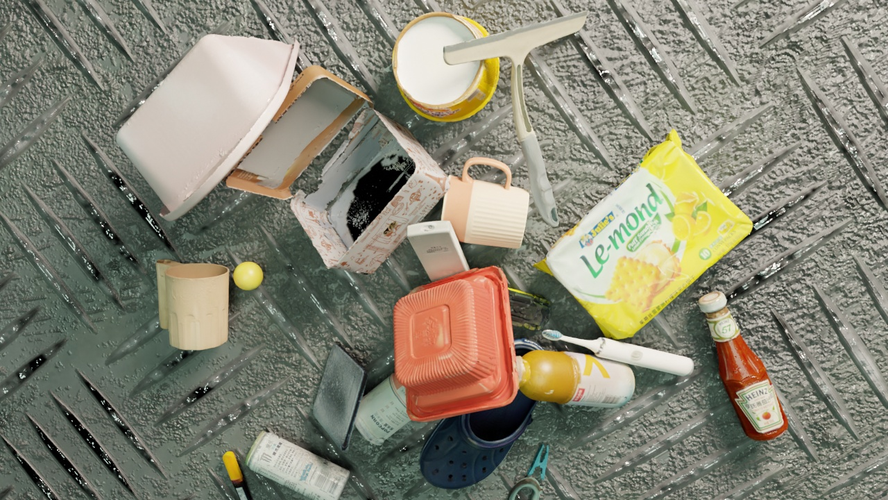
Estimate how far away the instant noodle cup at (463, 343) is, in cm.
80.1
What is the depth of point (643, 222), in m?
0.79
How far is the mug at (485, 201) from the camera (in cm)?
82.1
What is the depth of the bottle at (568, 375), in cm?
83.0
